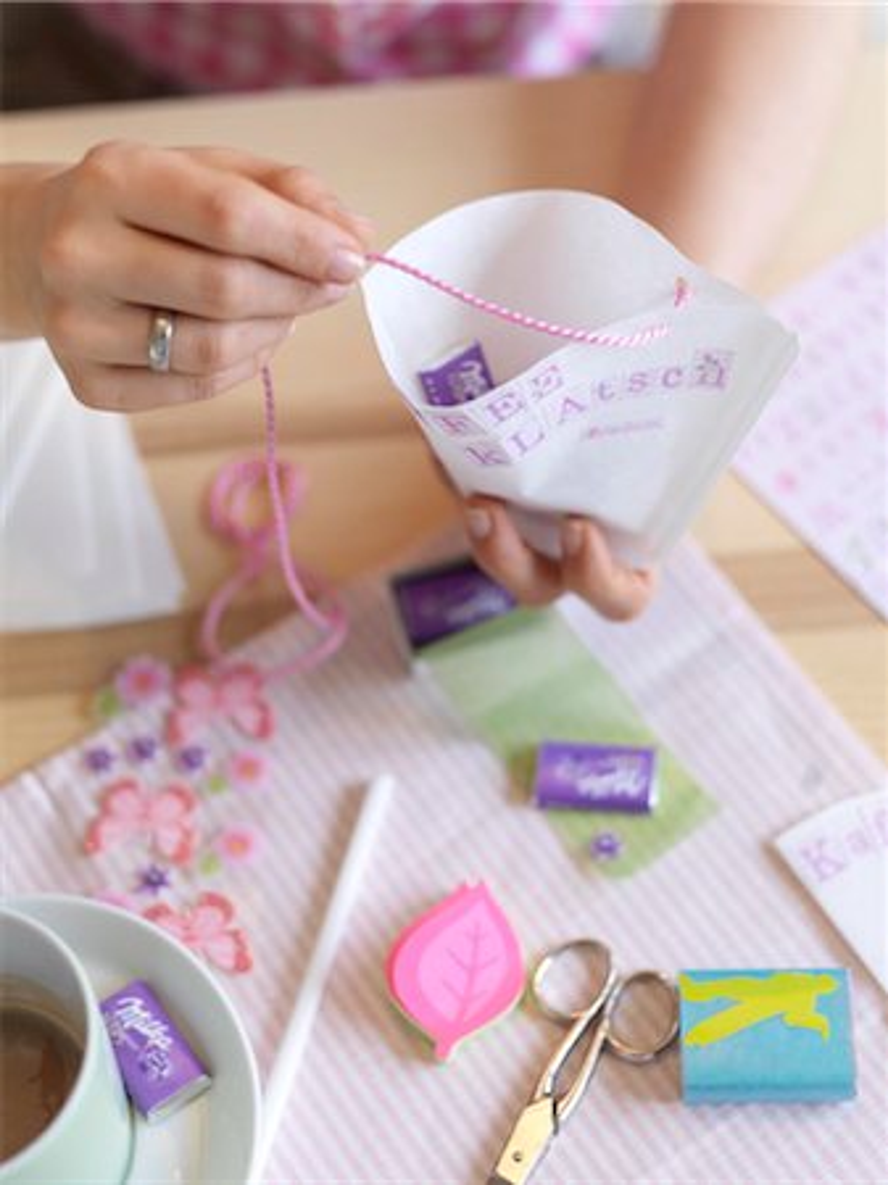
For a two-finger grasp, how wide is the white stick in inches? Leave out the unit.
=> 0.3
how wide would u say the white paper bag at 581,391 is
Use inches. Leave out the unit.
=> 5.3
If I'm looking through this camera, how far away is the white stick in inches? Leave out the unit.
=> 34.8
